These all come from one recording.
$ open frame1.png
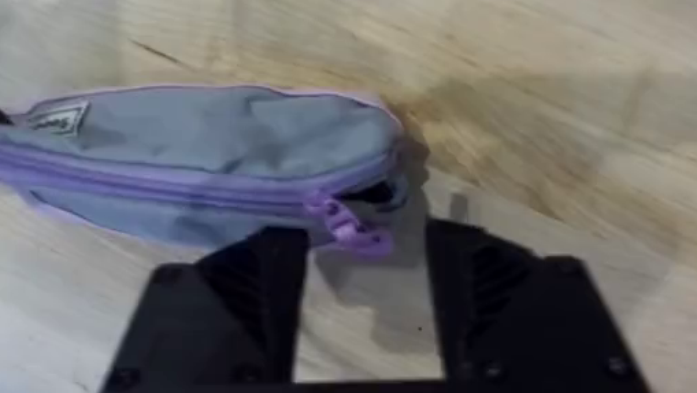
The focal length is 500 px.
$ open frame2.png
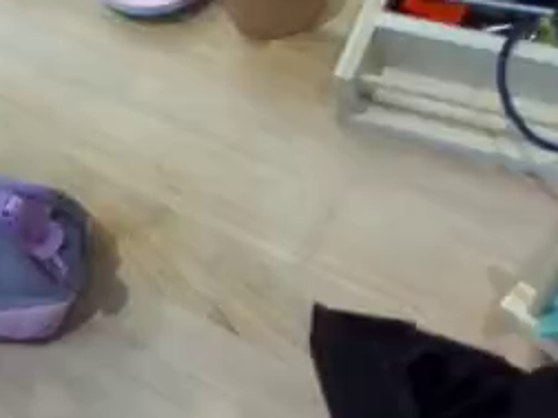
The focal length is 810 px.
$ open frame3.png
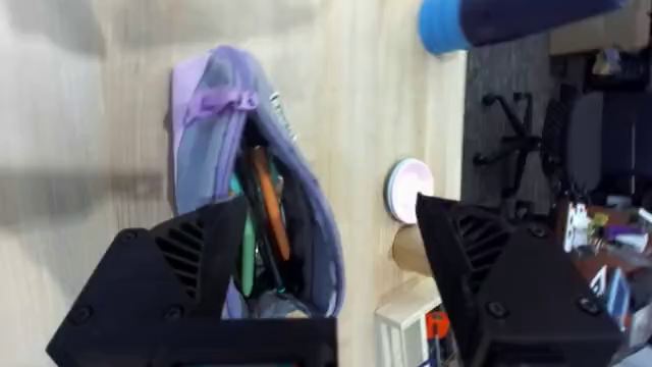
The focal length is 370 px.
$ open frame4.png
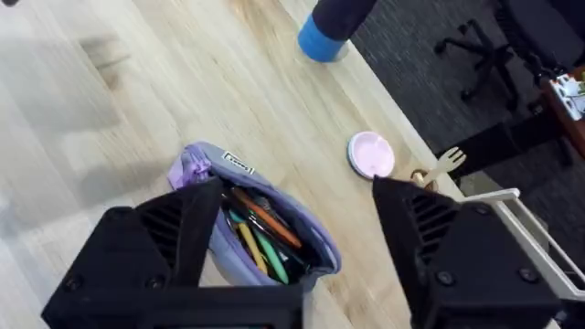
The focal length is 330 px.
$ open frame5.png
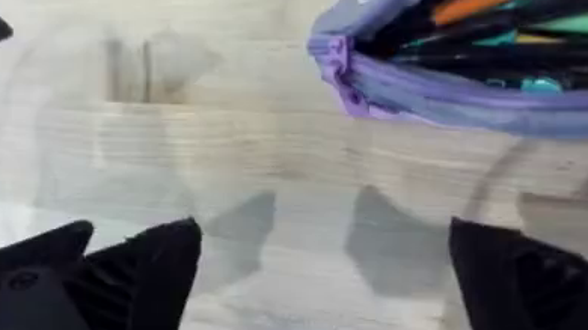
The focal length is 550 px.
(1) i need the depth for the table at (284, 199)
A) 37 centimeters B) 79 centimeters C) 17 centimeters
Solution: A
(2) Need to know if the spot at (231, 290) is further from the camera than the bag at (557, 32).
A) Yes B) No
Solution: A
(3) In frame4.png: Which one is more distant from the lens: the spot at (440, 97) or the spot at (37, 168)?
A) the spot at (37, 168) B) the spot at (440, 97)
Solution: B
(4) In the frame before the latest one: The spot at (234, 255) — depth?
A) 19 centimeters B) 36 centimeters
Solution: B
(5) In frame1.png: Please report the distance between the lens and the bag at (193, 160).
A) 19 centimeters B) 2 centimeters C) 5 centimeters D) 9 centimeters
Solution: A
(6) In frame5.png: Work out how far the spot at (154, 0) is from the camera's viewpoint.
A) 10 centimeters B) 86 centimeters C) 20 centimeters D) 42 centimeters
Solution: D
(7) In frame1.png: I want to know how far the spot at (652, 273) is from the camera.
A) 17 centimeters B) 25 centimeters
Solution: B
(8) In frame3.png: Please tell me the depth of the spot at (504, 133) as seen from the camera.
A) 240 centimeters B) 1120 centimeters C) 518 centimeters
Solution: A
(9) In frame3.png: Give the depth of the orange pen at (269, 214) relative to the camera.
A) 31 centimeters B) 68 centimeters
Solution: A
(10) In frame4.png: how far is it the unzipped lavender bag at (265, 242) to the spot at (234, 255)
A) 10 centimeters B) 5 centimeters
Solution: B
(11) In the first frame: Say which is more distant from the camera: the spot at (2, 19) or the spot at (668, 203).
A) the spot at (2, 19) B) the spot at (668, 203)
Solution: A
